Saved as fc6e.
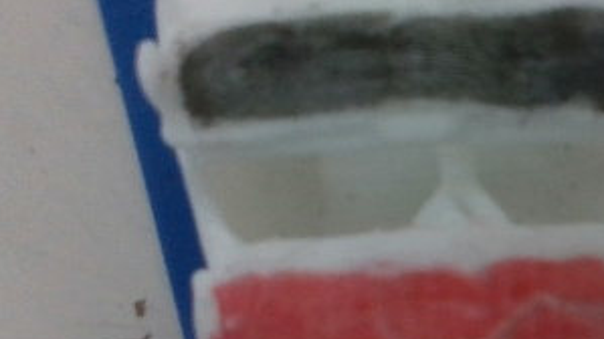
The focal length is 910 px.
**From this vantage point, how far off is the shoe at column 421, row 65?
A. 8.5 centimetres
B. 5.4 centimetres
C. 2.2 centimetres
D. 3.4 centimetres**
A. 8.5 centimetres

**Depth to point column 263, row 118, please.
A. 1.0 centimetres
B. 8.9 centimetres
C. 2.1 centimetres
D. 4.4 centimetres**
B. 8.9 centimetres

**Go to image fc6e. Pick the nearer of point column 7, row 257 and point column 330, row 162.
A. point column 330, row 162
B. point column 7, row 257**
A. point column 330, row 162

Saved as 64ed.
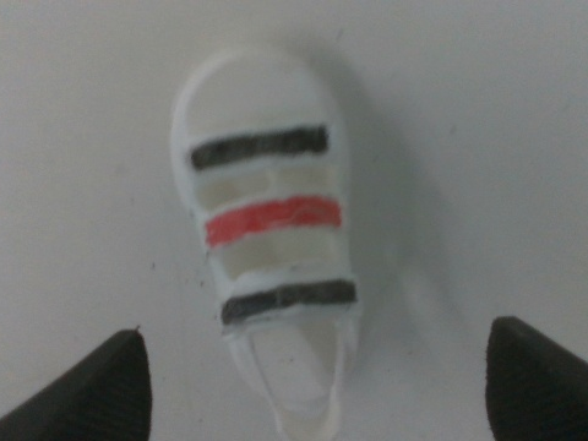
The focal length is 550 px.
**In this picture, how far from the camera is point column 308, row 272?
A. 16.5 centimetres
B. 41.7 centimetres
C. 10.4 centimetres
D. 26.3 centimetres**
A. 16.5 centimetres

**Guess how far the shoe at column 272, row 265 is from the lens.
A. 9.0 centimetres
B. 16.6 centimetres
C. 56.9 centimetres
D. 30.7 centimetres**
B. 16.6 centimetres

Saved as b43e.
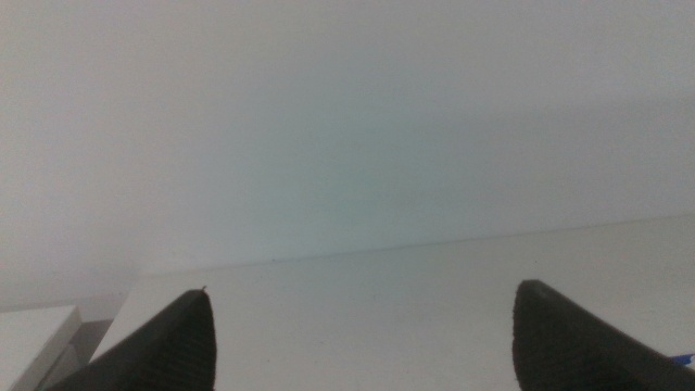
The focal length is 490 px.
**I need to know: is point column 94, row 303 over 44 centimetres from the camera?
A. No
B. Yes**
B. Yes

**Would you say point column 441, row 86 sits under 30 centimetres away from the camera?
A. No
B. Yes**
A. No

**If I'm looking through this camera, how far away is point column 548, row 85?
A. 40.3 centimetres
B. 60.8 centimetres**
B. 60.8 centimetres

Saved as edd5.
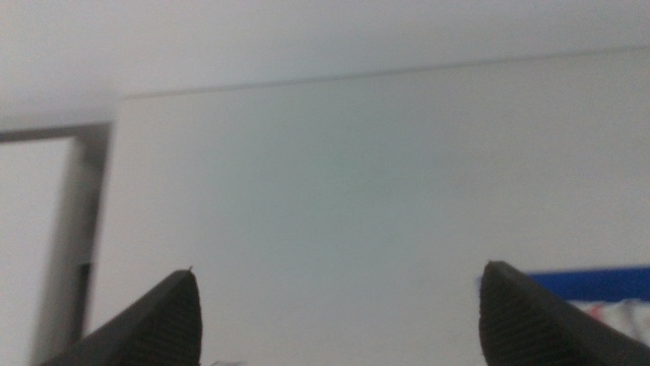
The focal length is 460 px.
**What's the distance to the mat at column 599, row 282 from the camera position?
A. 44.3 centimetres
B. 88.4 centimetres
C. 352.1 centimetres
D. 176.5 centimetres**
A. 44.3 centimetres

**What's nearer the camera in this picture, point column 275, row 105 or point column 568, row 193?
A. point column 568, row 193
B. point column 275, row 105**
A. point column 568, row 193

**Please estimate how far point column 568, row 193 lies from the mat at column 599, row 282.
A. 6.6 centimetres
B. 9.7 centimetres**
B. 9.7 centimetres

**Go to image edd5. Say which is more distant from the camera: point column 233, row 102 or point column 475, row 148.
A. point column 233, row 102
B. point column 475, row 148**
A. point column 233, row 102

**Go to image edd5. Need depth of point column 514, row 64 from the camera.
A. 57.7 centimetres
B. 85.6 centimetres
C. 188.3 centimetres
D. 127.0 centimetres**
A. 57.7 centimetres

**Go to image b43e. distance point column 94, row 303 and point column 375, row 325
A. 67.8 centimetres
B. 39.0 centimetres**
B. 39.0 centimetres

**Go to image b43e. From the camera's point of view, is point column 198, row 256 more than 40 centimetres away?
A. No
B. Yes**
B. Yes

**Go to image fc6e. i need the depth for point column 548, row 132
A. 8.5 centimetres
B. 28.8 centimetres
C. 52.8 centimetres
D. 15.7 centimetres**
A. 8.5 centimetres

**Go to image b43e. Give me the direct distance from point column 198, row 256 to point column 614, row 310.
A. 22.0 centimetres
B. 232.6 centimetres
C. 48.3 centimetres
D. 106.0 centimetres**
C. 48.3 centimetres

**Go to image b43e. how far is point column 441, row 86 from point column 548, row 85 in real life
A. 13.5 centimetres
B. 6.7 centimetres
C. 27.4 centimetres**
A. 13.5 centimetres

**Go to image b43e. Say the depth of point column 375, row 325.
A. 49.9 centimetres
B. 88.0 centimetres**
A. 49.9 centimetres

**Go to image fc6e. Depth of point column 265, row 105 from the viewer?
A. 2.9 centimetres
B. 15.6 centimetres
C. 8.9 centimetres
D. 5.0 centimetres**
C. 8.9 centimetres

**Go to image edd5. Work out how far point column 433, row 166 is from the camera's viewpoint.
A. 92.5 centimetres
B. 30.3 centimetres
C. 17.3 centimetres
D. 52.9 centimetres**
D. 52.9 centimetres

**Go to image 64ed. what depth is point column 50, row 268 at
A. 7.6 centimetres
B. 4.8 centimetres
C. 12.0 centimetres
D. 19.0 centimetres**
D. 19.0 centimetres

